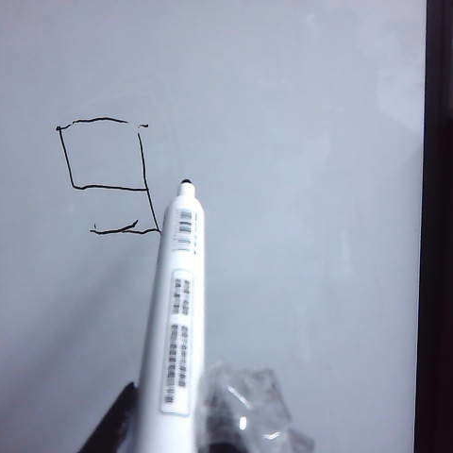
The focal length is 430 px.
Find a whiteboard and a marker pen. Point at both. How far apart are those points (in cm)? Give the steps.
Whiteboard: pixel (304, 114), depth ≈ 33.0 cm
Marker pen: pixel (175, 311), depth ≈ 10.7 cm
Difference across the image ≈ 13.3 cm
Depth difference = 33.0 − 10.7 = 22.3 cm
Total distance = √(difference across the image² + depth difference²) = √(13.3² + 22.3²) = 26.0 cm
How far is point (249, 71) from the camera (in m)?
0.321
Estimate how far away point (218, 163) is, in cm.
35.6
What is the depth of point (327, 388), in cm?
45.3
